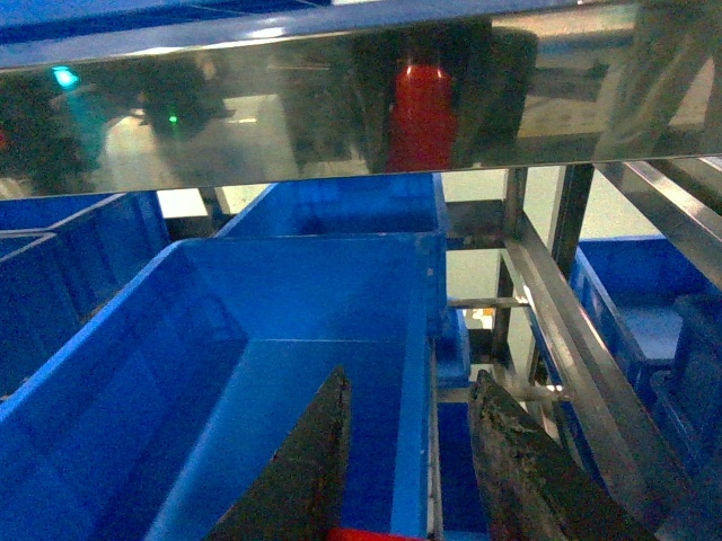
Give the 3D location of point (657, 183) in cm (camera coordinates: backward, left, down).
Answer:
(-56.9, -36.7, -12.4)

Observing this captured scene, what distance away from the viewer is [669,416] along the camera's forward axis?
670mm

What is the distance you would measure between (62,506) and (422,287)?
37.4cm

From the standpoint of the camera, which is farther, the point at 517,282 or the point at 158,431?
the point at 517,282

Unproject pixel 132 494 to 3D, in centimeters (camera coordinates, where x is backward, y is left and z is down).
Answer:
(-45.8, 24.0, 21.8)

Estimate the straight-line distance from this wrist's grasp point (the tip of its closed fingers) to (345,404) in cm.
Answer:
1.5

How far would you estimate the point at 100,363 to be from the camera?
0.44 metres

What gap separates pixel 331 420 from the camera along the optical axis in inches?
3.14

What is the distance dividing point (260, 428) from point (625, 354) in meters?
0.68

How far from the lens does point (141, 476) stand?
47.5cm

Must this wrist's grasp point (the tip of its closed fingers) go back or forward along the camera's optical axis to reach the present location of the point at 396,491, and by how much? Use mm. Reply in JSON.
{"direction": "forward", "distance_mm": 166}

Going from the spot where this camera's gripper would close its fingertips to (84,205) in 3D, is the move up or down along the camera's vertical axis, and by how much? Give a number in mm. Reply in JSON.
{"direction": "up", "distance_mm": 196}

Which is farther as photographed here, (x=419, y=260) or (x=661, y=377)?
(x=661, y=377)

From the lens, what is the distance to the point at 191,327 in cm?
59.6

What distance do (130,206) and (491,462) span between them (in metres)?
1.02

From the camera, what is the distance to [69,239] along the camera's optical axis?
753 mm

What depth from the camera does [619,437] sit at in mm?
463

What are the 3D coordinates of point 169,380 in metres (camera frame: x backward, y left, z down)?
(-0.549, 0.242, 0.122)

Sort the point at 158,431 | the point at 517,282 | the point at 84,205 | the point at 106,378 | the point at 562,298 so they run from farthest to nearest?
the point at 84,205
the point at 517,282
the point at 562,298
the point at 158,431
the point at 106,378

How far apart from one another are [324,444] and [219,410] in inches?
20.44

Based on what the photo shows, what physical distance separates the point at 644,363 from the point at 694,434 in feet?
0.52

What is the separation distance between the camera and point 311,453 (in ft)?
0.24

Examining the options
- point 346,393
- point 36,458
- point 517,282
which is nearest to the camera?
point 346,393

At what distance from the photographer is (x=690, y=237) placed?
483mm

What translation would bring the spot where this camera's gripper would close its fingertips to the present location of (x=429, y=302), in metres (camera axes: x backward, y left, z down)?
(-0.388, -0.057, 0.001)

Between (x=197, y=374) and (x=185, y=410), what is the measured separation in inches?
2.39

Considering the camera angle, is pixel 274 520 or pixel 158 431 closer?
pixel 274 520
